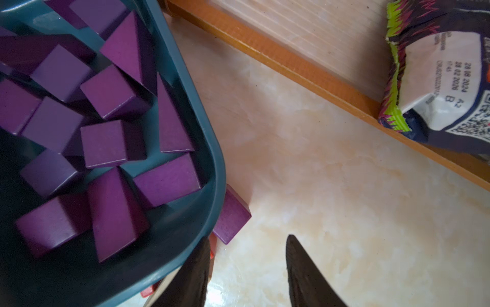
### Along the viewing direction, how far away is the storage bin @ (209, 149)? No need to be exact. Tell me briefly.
The camera is 10 centimeters from the storage bin @ (209, 149).

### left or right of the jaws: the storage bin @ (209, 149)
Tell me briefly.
Left, judging by the image.

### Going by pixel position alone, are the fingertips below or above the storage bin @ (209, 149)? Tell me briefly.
In the picture, the fingertips are below the storage bin @ (209, 149).

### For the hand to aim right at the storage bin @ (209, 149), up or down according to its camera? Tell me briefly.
Shift up, then it points at the storage bin @ (209, 149).

